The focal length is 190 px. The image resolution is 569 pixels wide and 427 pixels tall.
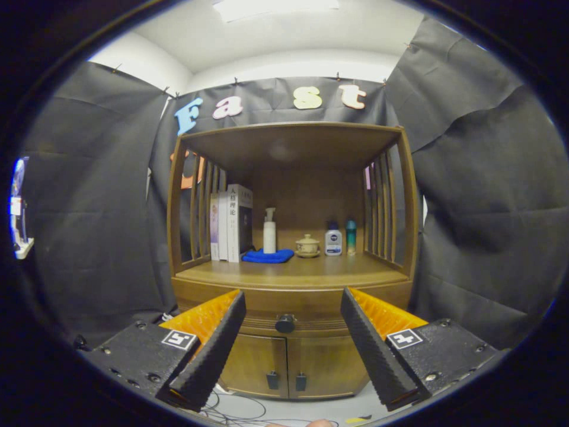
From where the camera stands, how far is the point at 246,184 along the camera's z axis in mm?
727

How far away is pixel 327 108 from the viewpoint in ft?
3.468

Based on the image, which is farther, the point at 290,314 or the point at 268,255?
the point at 268,255

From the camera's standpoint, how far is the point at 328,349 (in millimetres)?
305

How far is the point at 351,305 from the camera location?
11.7 cm

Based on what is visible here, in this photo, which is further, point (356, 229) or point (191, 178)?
point (191, 178)

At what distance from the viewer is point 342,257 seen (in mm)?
598

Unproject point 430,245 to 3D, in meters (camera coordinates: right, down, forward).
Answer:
(0.733, 0.181, 0.739)

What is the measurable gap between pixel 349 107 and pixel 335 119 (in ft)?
0.569

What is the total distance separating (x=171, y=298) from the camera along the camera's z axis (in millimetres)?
999

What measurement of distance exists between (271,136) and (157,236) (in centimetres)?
105.5

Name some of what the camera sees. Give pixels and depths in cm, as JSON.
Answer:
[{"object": "counter", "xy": [291, 274], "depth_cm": 43.1}, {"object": "slim teal bottle", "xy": [351, 238], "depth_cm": 64.9}, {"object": "folded blue cloth", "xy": [270, 258], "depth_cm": 55.9}, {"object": "brown wooden cabinet", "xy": [291, 332], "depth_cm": 31.9}, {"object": "small lidded ceramic cup", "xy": [307, 246], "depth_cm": 60.8}]

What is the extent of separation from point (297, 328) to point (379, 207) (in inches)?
17.10

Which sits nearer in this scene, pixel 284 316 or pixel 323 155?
pixel 284 316

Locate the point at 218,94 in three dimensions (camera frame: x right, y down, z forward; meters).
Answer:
(-0.556, -1.104, 1.177)

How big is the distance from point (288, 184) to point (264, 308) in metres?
0.510

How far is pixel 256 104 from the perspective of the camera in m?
1.125

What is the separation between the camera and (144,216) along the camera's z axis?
96.5 cm
